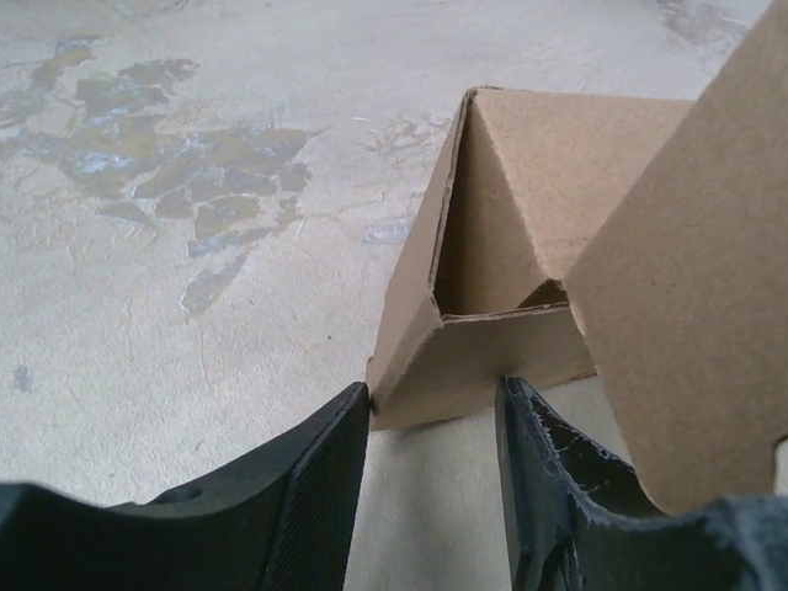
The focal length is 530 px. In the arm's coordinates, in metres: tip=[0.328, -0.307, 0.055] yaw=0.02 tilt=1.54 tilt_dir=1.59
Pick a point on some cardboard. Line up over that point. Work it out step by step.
Cardboard: at (548, 153)
Going straight down, the gripper lands at: (438, 386)
Offset right in the picture ≈ 0.016 m
Offset up in the picture ≈ 0.021 m
Picture right, in the arm's axes = (cos(yaw), sin(yaw)) = (cos(0.02), sin(0.02)) = (1.000, 0.020)
Picture up, in the arm's axes = (-sin(yaw), cos(yaw)) = (-0.020, 1.000)
Move = offset right × picture right + offset up × picture up = 0.016 × (1.000, 0.020) + 0.021 × (-0.020, 1.000) = (0.016, 0.021) m
Goal = tip + move = (0.328, -0.307) + (0.016, 0.021) = (0.344, -0.286) m
Length of the move = √(0.016² + 0.021²) = 0.026 m
Lined up before the move (within 0.02 m)? 0.026 ≥ 0.02, so no
